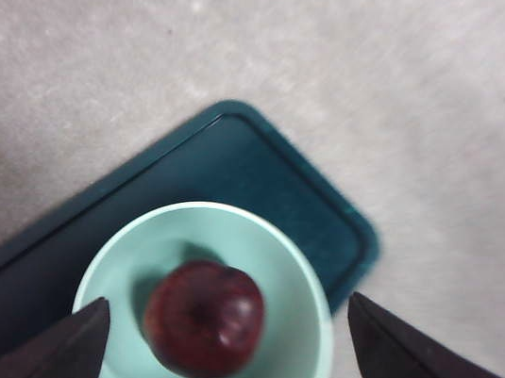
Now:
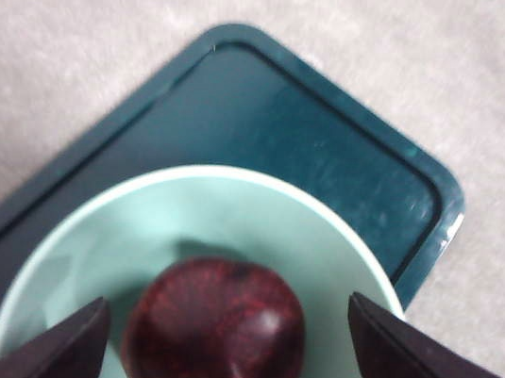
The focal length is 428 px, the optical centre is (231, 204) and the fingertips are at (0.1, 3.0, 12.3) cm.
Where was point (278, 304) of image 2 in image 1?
[251, 295]
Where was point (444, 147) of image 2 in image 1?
[372, 210]
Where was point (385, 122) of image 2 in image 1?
[333, 187]
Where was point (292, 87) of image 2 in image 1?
[271, 152]
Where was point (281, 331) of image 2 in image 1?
[252, 311]
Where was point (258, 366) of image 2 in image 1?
[236, 329]
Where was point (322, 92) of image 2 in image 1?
[292, 159]
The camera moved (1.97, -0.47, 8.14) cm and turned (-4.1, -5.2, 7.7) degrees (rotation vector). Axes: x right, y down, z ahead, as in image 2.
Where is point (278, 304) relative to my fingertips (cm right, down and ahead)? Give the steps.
In image 1: (251, 295)
Lens distortion: small
Without the rotation = (251, 295) rotated by (4.1, 5.2, -7.7) degrees = (300, 258)
Shift in y = 258 - 304 = -46 px
Pixels from centre = 258 - 204 = 54 px
Depth = (focal length * move down - pixels from centre * move ahead) / shift = (428 * (-0.47) - 54 * 8.14) / (-46) = (-201.16 - 439.56) / (-46) = -640.72 / (-46) = 13.9 cm
Right of the camera = (x - centre x) * depth / focal length = (278 - 231) * 13.9 / 428 = 1.5 cm
Down from the camera = (y - centre y) * depth / focal length = (304 - 204) * 13.9 / 428 = 3.2 cm
From the fingertips = (right, down, depth) - fingertips = (1.5, 3.2, 13.9) - (0.1, 3.0, 12.3) = (1.4, 0.2, 1.6) cm
Between the fingers? maybe
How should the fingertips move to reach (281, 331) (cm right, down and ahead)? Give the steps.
In image 1: (252, 311)
Lens distortion: small
Without the rotation = (252, 311) rotated by (4.1, 5.2, -7.7) degrees = (303, 274)
Shift in y = 274 - 331 = -57 px
Pixels from centre = 274 - 204 = 70 px
Depth = (focal length * move down - pixels from centre * move ahead) / shift = (428 * (-0.47) - 70 * 8.14) / (-57) = (-201.16 - 569.8) / (-57) = -770.96 / (-57) = 13.5 cm
Right of the camera = (x - centre x) * depth / focal length = (281 - 231) * 13.5 / 428 = 1.6 cm
Down from the camera = (y - centre y) * depth / focal length = (331 - 204) * 13.5 / 428 = 4.0 cm
From the fingertips = (right, down, depth) - fingertips = (1.6, 4.0, 13.5) - (0.1, 3.0, 12.3) = (1.5, 1.0, 1.2) cm
Between the fingers? maybe
